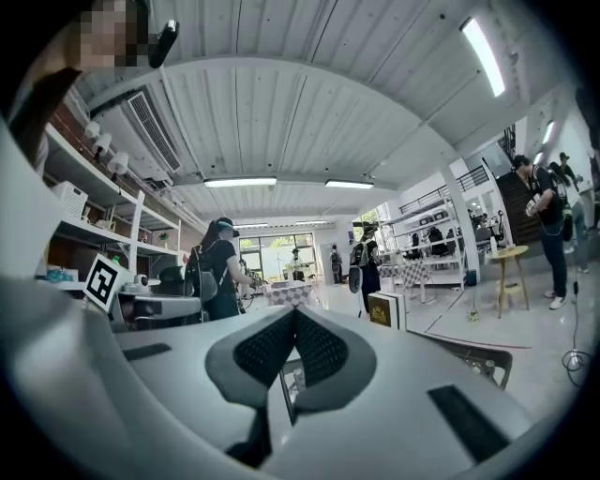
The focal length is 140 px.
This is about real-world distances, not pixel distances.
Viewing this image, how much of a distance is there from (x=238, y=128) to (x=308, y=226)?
150.80 inches

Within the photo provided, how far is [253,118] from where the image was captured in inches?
58.07

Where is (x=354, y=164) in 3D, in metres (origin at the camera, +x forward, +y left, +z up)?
(2.646, -1.163, 1.521)

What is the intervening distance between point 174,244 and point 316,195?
136.35 inches

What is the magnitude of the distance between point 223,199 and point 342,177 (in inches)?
117.37

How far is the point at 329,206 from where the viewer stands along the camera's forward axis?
4668 millimetres

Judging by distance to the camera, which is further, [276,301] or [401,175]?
[401,175]

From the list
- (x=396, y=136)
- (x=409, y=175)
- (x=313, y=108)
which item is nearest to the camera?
(x=313, y=108)

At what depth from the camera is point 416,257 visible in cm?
391.9

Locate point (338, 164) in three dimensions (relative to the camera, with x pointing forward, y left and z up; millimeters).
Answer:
(2631, -811, 1482)

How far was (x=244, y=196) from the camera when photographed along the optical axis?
3.37m

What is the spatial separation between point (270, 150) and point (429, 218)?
3.59 metres

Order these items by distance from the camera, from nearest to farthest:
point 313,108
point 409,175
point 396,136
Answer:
point 313,108, point 396,136, point 409,175

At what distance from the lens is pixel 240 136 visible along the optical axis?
5.608ft

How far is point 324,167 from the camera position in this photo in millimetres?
2687

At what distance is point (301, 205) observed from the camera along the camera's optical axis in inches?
172.86

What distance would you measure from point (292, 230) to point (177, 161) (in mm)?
3775

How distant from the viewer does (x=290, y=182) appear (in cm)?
270.9

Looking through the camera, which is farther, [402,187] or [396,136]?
[402,187]

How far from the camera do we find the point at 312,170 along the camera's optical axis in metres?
2.75

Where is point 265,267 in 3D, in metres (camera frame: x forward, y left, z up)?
(4.485, 1.075, -0.977)

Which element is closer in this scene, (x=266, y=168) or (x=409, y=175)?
(x=266, y=168)

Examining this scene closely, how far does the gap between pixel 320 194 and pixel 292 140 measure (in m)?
2.00
